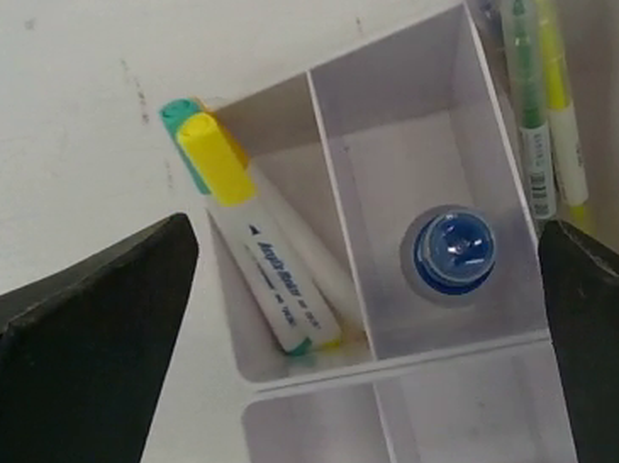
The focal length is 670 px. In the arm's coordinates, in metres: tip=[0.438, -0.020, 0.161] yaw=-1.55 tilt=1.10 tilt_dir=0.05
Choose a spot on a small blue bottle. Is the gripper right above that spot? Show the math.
Small blue bottle: pixel (448, 246)
Spot straight below the gripper: (393, 265)
Error right in the image ~ 0.020 m
Error up in the image ~ 0.000 m
Image right, in the arm's axes = (cos(yaw), sin(yaw)) = (cos(-1.55), sin(-1.55)) = (0.021, -1.000)
Image up, in the arm's axes = (-sin(yaw), cos(yaw)) = (1.000, 0.021)
Move = error right * image right + error up * image up = 0.020 * (0.021, -1.000) + 0.000 * (1.000, 0.021) = (0.000, -0.020) m
Target = tip + move = (0.438, -0.020) + (0.000, -0.020) = (0.438, -0.040) m
Length of the move = sqrt(0.000**2 + (-0.020)**2) = 0.02000 m
Lined up (within 0.02 m)? 0.02000 >= 0.02, so no
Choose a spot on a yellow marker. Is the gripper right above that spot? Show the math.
Yellow marker: pixel (289, 297)
Spot straight below the gripper: (393, 265)
Error right in the image ~ -0.037 m
Error up in the image ~ -0.013 m
Image right, in the arm's axes = (cos(yaw), sin(yaw)) = (cos(-1.55), sin(-1.55)) = (0.021, -1.000)
Image up, in the arm's axes = (-sin(yaw), cos(yaw)) = (1.000, 0.021)
Move = error right * image right + error up * image up = -0.037 * (0.021, -1.000) + (-0.013) * (1.000, 0.021) = (-0.014, 0.037) m
Target = tip + move = (0.438, -0.020) + (-0.014, 0.037) = (0.424, 0.017) m
Length of the move = sqrt((-0.014)**2 + 0.037**2) = 0.040 m
Lined up (within 0.02 m)? 0.040 >= 0.02, so no
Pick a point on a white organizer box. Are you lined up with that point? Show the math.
White organizer box: pixel (411, 441)
Spot straight below the gripper: (393, 265)
Error right in the image ~ 0.008 m
Error up in the image ~ -0.070 m
Image right, in the arm's axes = (cos(yaw), sin(yaw)) = (cos(-1.55), sin(-1.55)) = (0.021, -1.000)
Image up, in the arm's axes = (-sin(yaw), cos(yaw)) = (1.000, 0.021)
Move = error right * image right + error up * image up = 0.008 * (0.021, -1.000) + (-0.070) * (1.000, 0.021) = (-0.070, -0.009) m
Target = tip + move = (0.438, -0.020) + (-0.070, -0.009) = (0.368, -0.029) m
Length of the move = sqrt((-0.070)**2 + (-0.009)**2) = 0.071 m
Lined up (within 0.02 m)? 0.071 >= 0.02, so no
